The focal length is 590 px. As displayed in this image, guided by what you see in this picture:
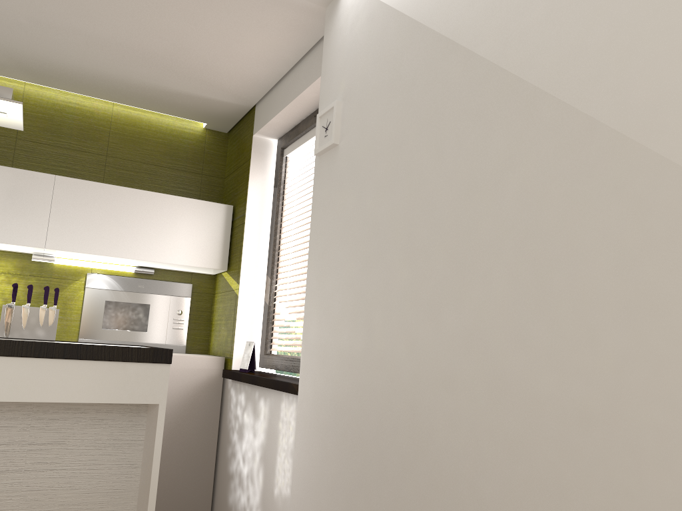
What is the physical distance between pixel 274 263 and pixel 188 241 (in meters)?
0.58

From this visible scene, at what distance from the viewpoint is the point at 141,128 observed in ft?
13.1

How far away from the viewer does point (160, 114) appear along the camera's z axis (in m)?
4.05

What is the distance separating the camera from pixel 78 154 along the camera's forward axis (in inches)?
149

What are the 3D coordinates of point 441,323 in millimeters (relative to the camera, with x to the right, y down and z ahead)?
(271, 185, 1597)

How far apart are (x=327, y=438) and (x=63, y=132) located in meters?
2.78

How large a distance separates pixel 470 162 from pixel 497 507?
851mm

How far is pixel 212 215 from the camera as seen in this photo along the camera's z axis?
380 cm

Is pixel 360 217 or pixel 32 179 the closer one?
pixel 360 217

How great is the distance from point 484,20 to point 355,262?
2.88 feet

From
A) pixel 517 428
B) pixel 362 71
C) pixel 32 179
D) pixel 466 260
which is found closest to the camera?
pixel 517 428

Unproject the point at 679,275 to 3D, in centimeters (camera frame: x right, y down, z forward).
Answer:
(58, 3, 102)

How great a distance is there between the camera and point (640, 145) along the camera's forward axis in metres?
1.12

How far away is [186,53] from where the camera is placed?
3122 mm

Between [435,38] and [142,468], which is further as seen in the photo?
[142,468]

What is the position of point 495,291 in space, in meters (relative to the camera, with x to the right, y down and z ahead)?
(0.37, 0.09, 1.42)

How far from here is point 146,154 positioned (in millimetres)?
3976

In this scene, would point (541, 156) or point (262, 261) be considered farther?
point (262, 261)

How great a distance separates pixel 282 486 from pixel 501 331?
1663 mm

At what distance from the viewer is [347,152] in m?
2.25

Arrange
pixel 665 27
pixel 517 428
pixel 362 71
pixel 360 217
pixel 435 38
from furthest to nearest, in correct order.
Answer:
1. pixel 362 71
2. pixel 360 217
3. pixel 435 38
4. pixel 517 428
5. pixel 665 27

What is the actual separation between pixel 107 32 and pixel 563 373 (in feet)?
9.02

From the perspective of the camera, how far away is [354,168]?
7.13 ft
